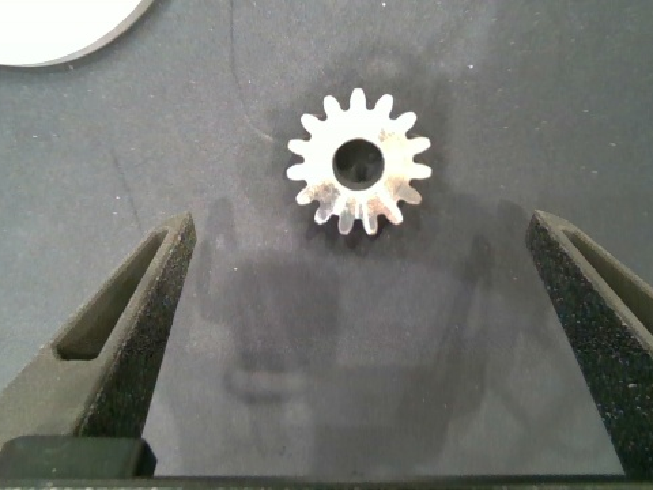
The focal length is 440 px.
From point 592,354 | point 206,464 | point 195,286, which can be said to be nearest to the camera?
point 592,354

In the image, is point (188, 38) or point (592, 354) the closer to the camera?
point (592, 354)

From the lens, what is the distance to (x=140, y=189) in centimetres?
16.2

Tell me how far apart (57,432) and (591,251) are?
0.114 meters

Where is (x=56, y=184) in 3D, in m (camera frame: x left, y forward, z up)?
(0.102, 0.164, 0.023)

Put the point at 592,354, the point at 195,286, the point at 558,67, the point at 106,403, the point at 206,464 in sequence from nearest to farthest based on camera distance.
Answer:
the point at 106,403 → the point at 592,354 → the point at 558,67 → the point at 195,286 → the point at 206,464

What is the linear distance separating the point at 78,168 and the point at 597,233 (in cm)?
18.7

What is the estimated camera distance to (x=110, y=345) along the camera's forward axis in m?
0.079

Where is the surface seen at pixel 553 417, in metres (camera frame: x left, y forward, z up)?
(-0.089, 0.174, -0.068)

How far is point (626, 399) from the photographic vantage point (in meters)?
0.084

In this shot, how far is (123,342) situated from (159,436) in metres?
0.136

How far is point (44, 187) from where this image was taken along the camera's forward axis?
6.48 inches

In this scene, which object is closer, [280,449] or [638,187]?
[638,187]

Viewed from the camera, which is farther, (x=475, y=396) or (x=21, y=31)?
(x=475, y=396)

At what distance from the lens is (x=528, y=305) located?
0.532ft

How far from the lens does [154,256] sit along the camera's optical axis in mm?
106

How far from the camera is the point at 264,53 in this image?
0.145m

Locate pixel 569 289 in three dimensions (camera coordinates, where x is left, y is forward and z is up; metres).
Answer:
(-0.057, 0.105, -0.010)

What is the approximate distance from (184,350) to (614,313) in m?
0.151

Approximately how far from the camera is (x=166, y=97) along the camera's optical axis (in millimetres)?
152

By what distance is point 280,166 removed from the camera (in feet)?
0.509

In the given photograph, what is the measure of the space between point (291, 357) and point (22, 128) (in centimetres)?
13.2

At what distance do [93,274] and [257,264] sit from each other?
0.067 m
